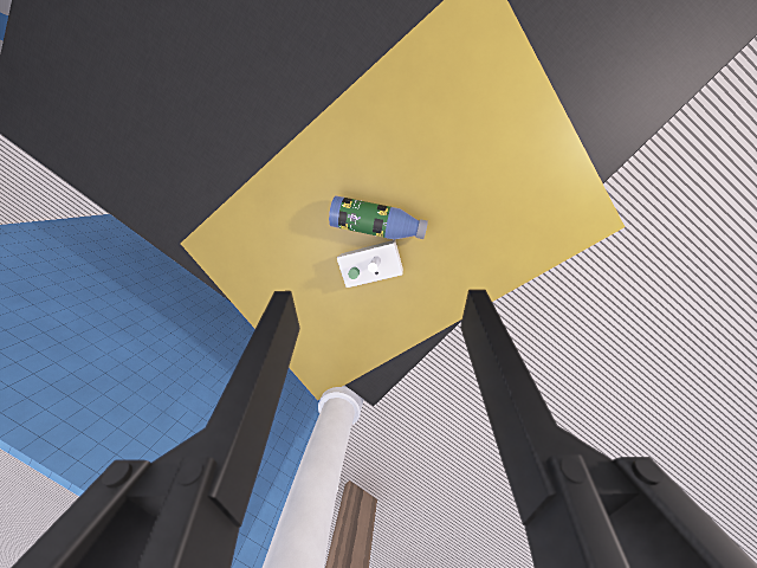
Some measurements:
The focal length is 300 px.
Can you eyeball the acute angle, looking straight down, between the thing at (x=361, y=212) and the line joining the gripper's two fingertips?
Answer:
Roughly 11 degrees
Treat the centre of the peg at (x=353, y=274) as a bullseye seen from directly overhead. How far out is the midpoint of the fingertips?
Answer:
Roughly 0.129 metres
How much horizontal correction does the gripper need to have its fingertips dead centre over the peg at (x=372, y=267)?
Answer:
Roughly 0.089 metres
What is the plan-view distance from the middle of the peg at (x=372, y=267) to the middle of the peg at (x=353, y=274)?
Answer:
Roughly 0.043 metres
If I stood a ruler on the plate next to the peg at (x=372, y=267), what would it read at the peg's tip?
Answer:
Roughly 0.045 metres
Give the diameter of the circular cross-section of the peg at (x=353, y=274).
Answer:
Roughly 0.018 metres
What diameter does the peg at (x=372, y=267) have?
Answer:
Roughly 0.015 metres
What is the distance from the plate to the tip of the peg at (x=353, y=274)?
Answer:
Roughly 0.014 metres
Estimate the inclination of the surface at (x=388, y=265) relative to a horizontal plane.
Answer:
Roughly 0 degrees
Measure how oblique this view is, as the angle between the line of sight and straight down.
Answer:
Roughly 20 degrees
